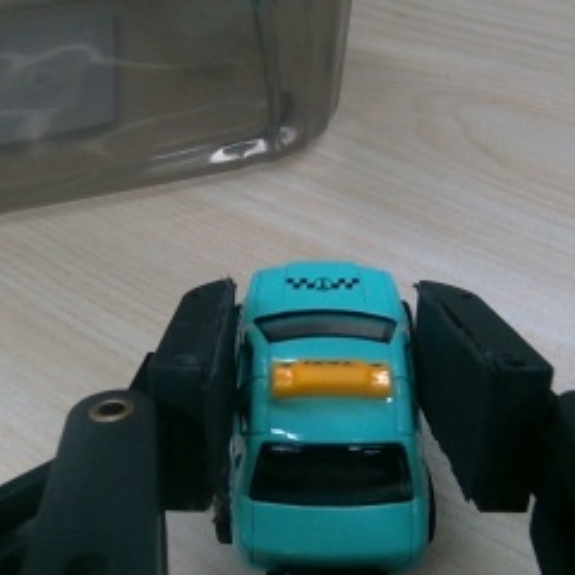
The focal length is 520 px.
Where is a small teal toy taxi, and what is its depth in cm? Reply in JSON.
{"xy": [327, 406], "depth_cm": 8.0}
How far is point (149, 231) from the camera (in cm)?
15.4
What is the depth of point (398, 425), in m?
0.079
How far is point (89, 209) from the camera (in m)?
0.160
